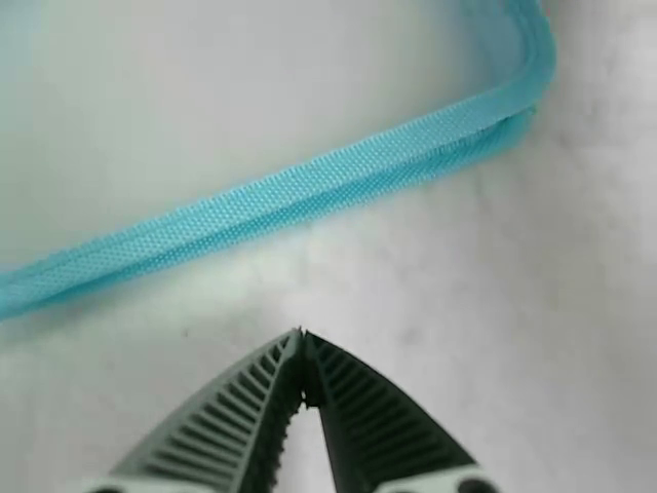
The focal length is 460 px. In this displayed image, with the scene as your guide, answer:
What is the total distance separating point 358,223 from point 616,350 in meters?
0.10

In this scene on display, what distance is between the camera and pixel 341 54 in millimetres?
192

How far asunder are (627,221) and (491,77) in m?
0.07

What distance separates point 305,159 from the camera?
0.18 meters

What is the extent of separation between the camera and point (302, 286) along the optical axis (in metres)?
0.17

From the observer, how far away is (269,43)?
0.20m

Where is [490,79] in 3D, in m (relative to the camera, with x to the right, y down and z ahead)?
(0.064, -0.066, 0.183)

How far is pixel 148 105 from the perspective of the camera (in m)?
0.19

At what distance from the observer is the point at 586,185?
0.17 metres

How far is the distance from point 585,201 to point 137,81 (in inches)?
7.27

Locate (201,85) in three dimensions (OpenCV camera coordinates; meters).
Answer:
(-0.053, -0.067, 0.194)

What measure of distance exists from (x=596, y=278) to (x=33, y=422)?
0.21m

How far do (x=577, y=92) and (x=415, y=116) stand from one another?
6.3cm

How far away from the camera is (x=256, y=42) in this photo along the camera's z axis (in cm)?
19.7

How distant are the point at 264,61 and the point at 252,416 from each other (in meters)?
0.15

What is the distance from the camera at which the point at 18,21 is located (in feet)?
0.67

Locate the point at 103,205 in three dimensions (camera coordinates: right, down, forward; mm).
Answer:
(-89, -16, 185)

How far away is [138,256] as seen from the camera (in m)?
0.16
